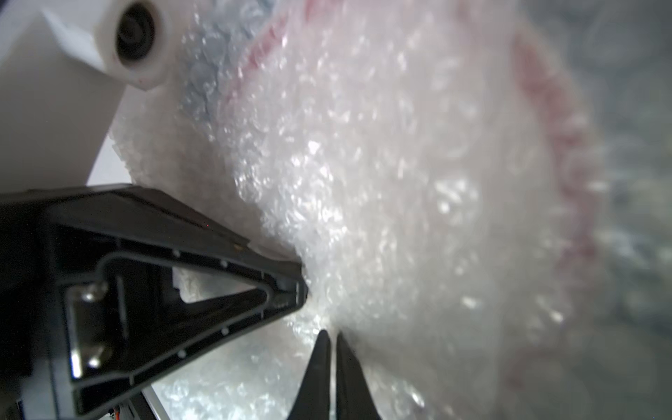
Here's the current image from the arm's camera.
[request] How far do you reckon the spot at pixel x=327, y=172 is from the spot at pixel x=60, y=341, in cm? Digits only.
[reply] 9.1
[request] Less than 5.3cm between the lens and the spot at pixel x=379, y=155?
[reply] No
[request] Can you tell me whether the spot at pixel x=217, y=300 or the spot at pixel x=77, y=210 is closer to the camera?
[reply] spot at pixel x=77, y=210
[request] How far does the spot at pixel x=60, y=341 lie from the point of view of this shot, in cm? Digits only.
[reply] 6.8
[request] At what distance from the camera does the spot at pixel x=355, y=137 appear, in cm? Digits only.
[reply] 7.3
